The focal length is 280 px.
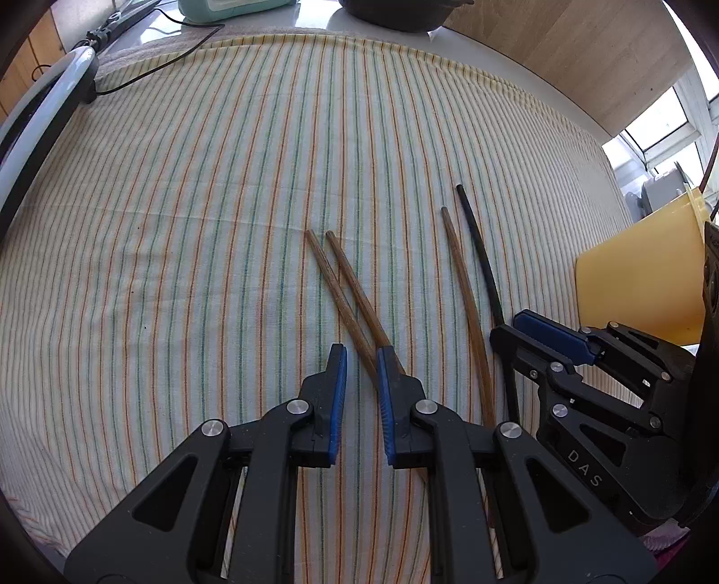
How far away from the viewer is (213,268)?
12.2 cm

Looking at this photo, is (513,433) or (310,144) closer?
(513,433)

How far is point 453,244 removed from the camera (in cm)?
15.6

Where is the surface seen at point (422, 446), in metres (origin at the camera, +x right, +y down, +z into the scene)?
(0.017, 0.045, 0.067)

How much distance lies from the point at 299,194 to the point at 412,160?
0.079 meters

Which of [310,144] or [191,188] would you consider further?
[310,144]

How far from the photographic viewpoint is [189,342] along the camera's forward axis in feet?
0.364

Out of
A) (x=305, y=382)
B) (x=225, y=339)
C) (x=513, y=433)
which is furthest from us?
(x=225, y=339)

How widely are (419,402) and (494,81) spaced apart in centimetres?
34.3

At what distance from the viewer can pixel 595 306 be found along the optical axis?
6.36 inches

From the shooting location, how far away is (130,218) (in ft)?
0.373

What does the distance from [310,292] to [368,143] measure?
0.341ft

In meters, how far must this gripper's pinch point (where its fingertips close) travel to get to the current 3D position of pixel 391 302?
0.032

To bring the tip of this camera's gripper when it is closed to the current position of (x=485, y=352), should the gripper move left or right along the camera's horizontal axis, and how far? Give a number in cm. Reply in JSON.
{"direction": "right", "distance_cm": 7.2}

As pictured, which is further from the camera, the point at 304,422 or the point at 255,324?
the point at 255,324

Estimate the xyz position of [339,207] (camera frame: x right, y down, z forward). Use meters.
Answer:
(-0.011, -0.042, 0.147)

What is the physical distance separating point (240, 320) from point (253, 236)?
1.68 inches

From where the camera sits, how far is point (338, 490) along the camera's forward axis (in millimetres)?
110

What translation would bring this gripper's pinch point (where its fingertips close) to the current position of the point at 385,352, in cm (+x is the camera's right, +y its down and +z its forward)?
(1.1, -0.7, -1.9)

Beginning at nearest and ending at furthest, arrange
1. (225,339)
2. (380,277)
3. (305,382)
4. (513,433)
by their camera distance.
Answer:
(513,433)
(305,382)
(225,339)
(380,277)

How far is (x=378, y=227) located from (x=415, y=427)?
0.106 meters

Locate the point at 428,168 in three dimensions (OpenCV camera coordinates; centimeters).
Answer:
(4.5, -7.7, 17.0)

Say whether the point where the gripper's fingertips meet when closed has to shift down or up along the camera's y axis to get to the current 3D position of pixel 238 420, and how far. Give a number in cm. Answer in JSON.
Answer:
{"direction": "down", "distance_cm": 2.8}

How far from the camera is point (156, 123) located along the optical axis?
0.129m

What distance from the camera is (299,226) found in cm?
13.8

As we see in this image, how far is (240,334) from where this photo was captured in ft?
0.389

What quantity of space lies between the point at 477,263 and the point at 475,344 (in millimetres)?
51
